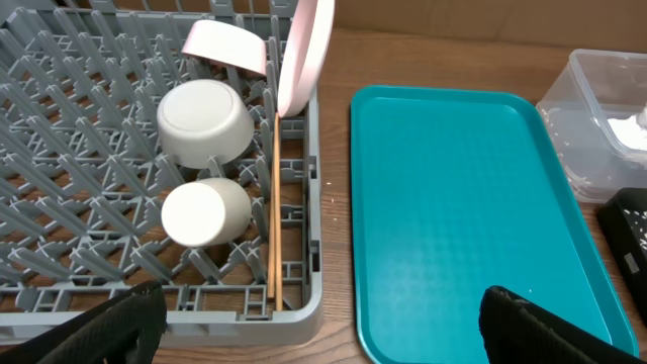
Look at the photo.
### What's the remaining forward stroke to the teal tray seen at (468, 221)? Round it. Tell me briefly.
Around 29 cm forward.

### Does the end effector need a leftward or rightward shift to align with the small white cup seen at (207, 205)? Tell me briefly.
Left!

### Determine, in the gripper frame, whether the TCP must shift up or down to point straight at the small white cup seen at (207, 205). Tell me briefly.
Move down.

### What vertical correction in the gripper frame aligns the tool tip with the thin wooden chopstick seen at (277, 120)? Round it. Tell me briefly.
Shift 5 cm down.

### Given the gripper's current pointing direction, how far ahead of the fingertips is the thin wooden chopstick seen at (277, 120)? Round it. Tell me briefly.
Something like 36 cm.

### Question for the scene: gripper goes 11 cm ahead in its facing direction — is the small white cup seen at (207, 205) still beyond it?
Yes.

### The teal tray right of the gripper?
Yes.

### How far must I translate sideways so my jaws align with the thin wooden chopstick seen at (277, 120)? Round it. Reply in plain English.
For the thin wooden chopstick seen at (277, 120): 6 cm to the left.

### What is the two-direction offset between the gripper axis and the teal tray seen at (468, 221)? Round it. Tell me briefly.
Shift 19 cm to the right and 16 cm down.

